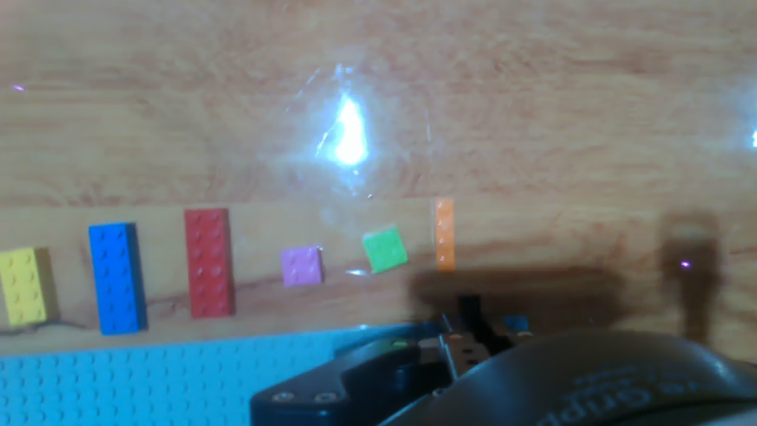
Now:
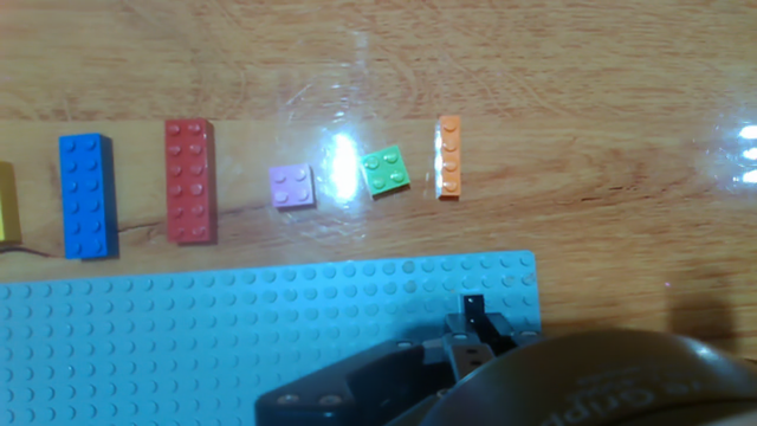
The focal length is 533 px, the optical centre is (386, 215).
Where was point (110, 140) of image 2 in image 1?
[134, 225]
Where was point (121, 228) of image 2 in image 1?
[148, 303]
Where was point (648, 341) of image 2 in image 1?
on the gripper
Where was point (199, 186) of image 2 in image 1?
[218, 268]
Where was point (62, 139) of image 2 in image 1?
[91, 228]
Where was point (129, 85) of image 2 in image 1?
[149, 173]
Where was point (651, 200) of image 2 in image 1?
[629, 269]
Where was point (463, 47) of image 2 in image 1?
[456, 130]
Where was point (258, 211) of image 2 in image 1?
[272, 284]
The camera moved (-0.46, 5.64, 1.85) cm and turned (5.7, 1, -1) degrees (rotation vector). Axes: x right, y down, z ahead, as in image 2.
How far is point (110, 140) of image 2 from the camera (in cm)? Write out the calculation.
Match in image 1: (134, 225)
Lens distortion: small
With the camera's turn undone = (134, 225) rotated by (-5.7, -1, 1) degrees = (120, 274)
Parallax in y = 274 − 140 = 134 px
Pixels from centre = 274 − 215 = 59 px
Depth = (focal length × move down − pixels from centre × move ahead) / parallax = (533 × 5.64 − 59 × 1.85) / 134 = (3006.12 − 109.15) / 134 = 2896.97 / 134 = 21.6 cm
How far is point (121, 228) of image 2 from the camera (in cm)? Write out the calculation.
Match in image 1: (148, 303)
Lens distortion: small
With the camera's turn undone = (148, 303) rotated by (-5.7, -1, 1) degrees = (129, 355)
Parallax in y = 355 − 228 = 127 px
Pixels from centre = 355 − 215 = 140 px
Depth = (focal length × move down − pixels from centre × move ahead) / parallax = (533 × 5.64 − 140 × 1.85) / 127 = (3006.12 − 259) / 127 = 2747.12 / 127 = 21.6 cm
